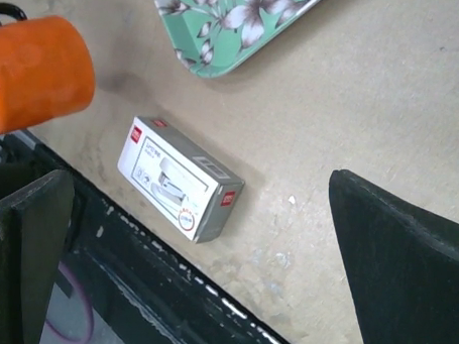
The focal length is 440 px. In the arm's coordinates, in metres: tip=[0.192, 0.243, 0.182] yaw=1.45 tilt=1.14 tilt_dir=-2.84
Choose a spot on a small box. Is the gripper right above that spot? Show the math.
Small box: pixel (189, 186)
Spot straight below the gripper: (384, 173)
Gap right in the image ≈ -0.136 m
Gap up in the image ≈ -0.010 m
Image right, in the arm's axes = (cos(yaw), sin(yaw)) = (cos(1.45), sin(1.45)) = (0.121, 0.993)
Image up, in the arm's axes = (-sin(yaw), cos(yaw)) = (-0.993, 0.121)
Move = gap right * image right + gap up * image up = -0.136 * (0.121, 0.993) + (-0.010) * (-0.993, 0.121) = (-0.007, -0.136) m
Goal = tip + move = (0.192, 0.243) + (-0.007, -0.136) = (0.185, 0.107) m
Length of the move = sqrt((-0.007)^2 + (-0.136)^2) = 0.136 m
Lined up (within 0.02 m)? 0.136 >= 0.02, so no
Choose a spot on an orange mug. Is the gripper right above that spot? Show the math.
Orange mug: pixel (22, 63)
Spot straight below the gripper: (384, 173)
Gap right in the image ≈ -0.224 m
Gap up in the image ≈ 0.085 m
Image right, in the arm's axes = (cos(yaw), sin(yaw)) = (cos(1.45), sin(1.45)) = (0.121, 0.993)
Image up, in the arm's axes = (-sin(yaw), cos(yaw)) = (-0.993, 0.121)
Move = gap right * image right + gap up * image up = -0.224 * (0.121, 0.993) + 0.085 * (-0.993, 0.121) = (-0.112, -0.212) m
Goal = tip + move = (0.192, 0.243) + (-0.112, -0.212) = (0.080, 0.031) m
Length of the move = sqrt((-0.112)^2 + (-0.212)^2) = 0.240 m
Lined up (within 0.02 m)? 0.240 >= 0.02, so no
